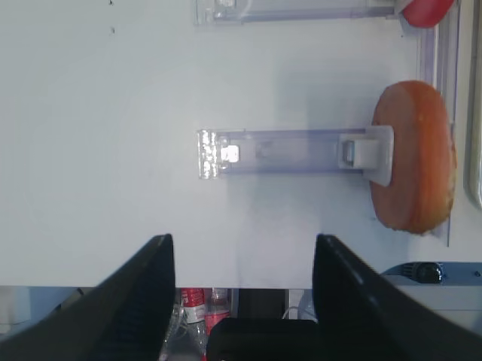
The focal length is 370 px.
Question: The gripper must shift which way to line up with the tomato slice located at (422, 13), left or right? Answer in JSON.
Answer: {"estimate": "right"}

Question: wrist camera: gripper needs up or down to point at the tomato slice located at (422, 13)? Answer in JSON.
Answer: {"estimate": "up"}

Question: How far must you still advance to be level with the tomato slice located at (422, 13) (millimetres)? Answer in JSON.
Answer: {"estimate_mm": 137}

